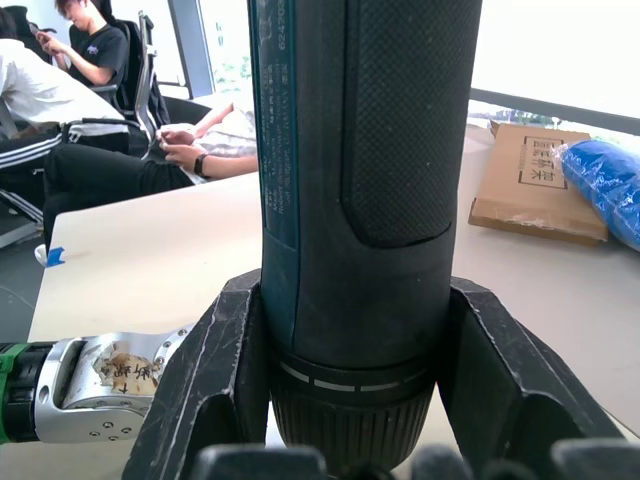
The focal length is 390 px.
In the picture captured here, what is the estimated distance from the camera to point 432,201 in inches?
2.46

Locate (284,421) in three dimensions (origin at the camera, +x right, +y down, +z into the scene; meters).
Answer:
(-0.008, 0.040, 0.085)

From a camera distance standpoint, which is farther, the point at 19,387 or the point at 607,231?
the point at 607,231

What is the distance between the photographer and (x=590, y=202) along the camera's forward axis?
1.421 feet

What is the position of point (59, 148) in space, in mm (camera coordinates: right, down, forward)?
(-750, -255, 1124)

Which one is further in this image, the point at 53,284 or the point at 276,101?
the point at 53,284

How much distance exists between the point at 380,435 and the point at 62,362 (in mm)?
214

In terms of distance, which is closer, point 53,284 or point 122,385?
point 122,385

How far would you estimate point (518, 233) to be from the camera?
469mm

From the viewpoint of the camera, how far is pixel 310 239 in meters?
0.063

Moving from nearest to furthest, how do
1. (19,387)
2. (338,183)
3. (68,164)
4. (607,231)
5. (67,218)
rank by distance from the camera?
(338,183) → (19,387) → (607,231) → (67,218) → (68,164)

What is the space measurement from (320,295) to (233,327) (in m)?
0.016

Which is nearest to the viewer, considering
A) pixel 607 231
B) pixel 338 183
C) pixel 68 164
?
pixel 338 183

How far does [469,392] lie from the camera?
0.070m

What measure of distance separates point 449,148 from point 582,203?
18.73 inches

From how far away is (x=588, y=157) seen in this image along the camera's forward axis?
0.436 m

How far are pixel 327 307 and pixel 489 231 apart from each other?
0.467 meters

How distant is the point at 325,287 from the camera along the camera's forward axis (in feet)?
0.213

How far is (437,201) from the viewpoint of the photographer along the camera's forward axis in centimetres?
6.3

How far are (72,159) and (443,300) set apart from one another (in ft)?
4.238

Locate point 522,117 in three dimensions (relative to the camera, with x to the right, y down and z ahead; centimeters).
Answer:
(39.4, -23.2, 75.8)

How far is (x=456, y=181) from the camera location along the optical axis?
0.217 ft

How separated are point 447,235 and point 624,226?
0.416m
